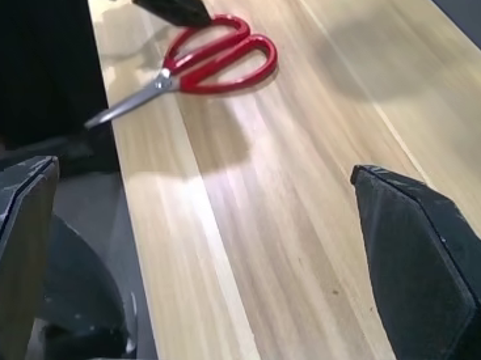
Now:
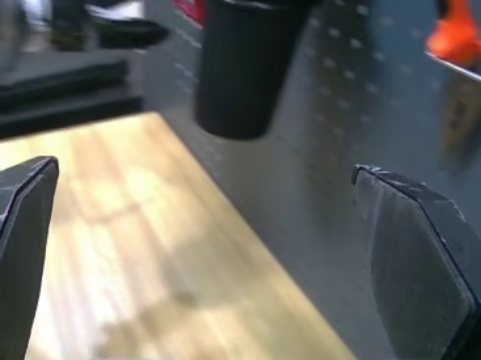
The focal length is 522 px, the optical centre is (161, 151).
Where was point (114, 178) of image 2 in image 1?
out of view
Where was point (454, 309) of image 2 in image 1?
on the gripper
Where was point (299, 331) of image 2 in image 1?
out of view
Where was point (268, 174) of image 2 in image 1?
out of view
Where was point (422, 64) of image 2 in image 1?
out of view
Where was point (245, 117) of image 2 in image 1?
out of view
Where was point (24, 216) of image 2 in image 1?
on the gripper
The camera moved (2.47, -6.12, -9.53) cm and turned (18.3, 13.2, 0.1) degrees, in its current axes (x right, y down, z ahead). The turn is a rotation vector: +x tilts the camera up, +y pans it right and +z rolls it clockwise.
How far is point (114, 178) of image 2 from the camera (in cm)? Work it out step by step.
Same point in image 1: out of view, so can't triangulate
Depth by eye ≈ 67.0 cm
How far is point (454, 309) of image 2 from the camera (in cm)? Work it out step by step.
Same point in image 1: it moves with the camera, so can't triangulate
Depth by eye ≈ 8.2 cm
